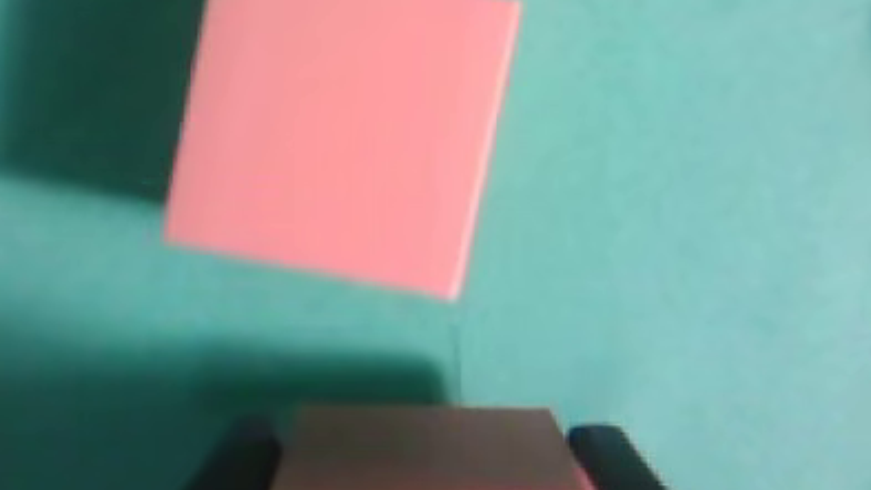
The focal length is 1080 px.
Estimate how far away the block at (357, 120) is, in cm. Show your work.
Real span: about 2.9 cm
Opposite edges: (191, 86), (490, 148)
Span in pixels = sqrt((490 - 191)^2 + (148 - 86)^2) = 305 px
Depth = focal length * real span / span in pixels = 1080 * 2.9 / 305 = 10.3 cm
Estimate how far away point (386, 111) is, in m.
0.104
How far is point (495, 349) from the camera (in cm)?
13.9
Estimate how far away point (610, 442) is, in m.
0.117
